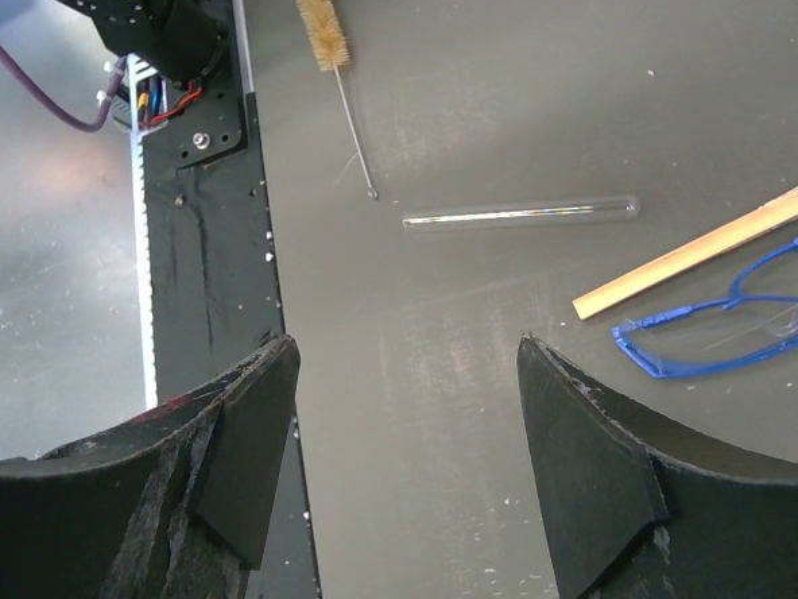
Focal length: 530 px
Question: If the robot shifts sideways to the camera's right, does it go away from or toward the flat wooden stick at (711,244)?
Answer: toward

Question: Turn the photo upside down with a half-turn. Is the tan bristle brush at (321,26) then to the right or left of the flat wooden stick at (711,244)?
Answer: right

